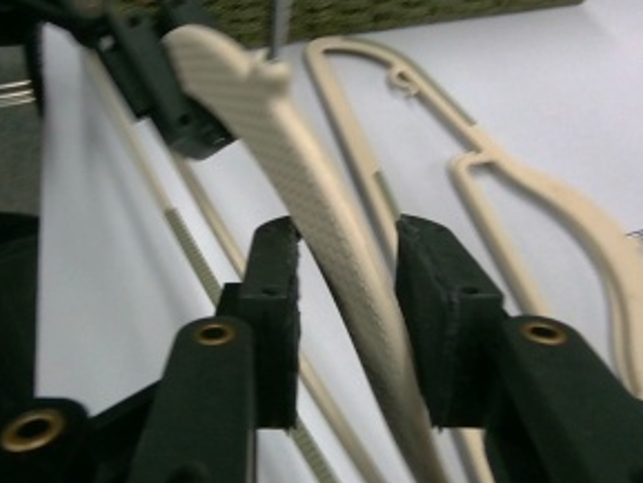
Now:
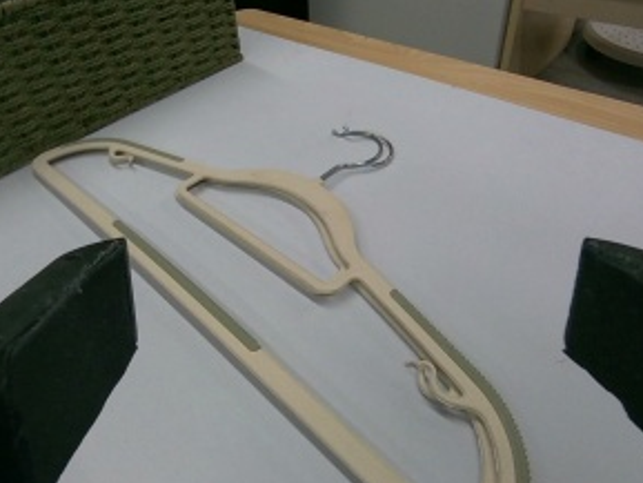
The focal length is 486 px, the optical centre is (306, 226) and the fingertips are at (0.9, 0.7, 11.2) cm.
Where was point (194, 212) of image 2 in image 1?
[465, 202]
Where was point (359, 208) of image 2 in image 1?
out of view
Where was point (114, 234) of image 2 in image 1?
[372, 188]
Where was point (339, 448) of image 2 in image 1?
out of view
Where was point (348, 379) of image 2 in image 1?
out of view
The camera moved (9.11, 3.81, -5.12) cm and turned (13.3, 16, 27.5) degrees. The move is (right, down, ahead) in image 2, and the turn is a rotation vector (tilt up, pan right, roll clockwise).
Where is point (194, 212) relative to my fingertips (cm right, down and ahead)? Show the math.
Same point in image 1: (465, 202)
Lens distortion: small
With the camera's turn undone = (465, 202) rotated by (-13.3, -16, -27.5) degrees = (327, 274)
Shift in x = 327 - 194 = 133 px
Pixels from centre = 327 - 306 = 21 px
Depth = (focal length × move right - pixels from centre × move ahead) / shift = (486 × 9.11 - 21 × (-5.12)) / 133 = (4427.46 - (-107.52)) / 133 = 4534.98 / 133 = 34.1 cm
Right of the camera = (x - centre x) × depth / focal length = (194 - 306) × 34.1 / 486 = -7.9 cm
Down from the camera = (y - centre y) × depth / focal length = (212 - 226) × 34.1 / 486 = -1.0 cm
Offset = (right, down, depth) - fingertips = (-7.9, -1.0, 34.1) - (0.9, 0.7, 11.2) = (-8.8, -1.7, 22.9) cm
Between the fingers? no
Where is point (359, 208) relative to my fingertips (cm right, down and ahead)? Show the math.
Same point in image 1: out of view, so can't triangulate
Depth by eye ≈ 33.2 cm
Right of the camera = (x - centre x) × depth / focal length = (359 - 306) × 33.2 / 486 = 3.6 cm
Down from the camera = (y - centre y) × depth / focal length = (208 - 226) × 33.2 / 486 = -1.2 cm
Offset = (right, down, depth) - fingertips = (3.6, -1.2, 33.2) - (0.9, 0.7, 11.2) = (2.7, -1.9, 22.0) cm
Between the fingers? no
